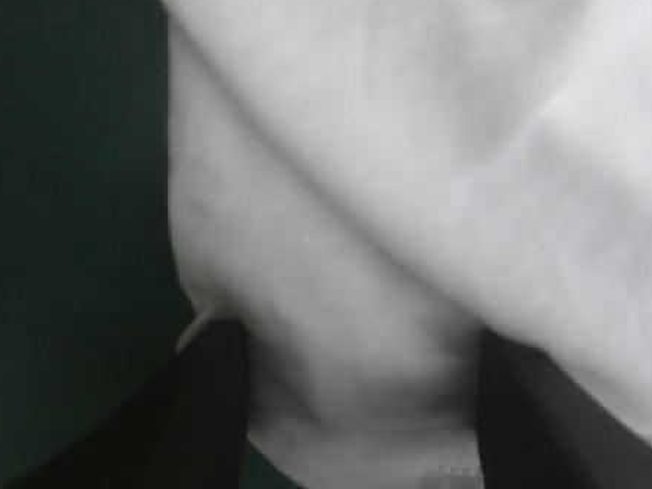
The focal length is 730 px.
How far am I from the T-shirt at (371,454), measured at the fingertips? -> Roughly 0.5 in.
